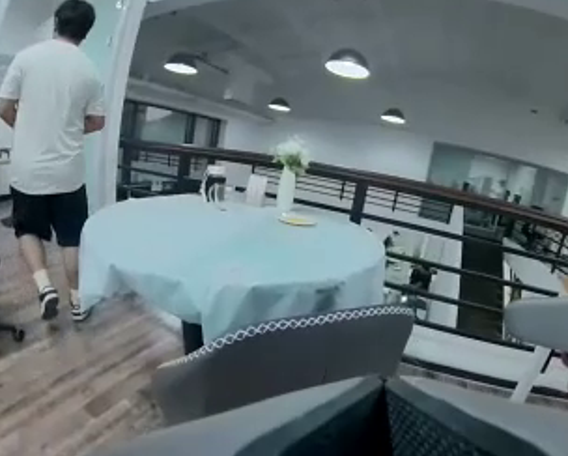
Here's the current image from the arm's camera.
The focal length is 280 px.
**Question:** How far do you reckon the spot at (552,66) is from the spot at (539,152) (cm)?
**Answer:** 208.8cm

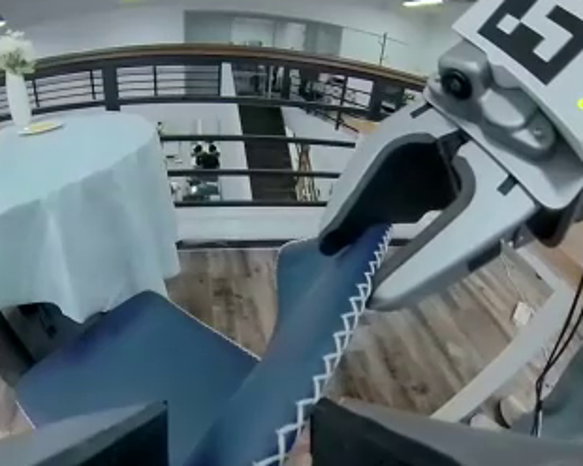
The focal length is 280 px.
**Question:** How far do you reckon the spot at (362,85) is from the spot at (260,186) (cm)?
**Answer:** 255.2cm

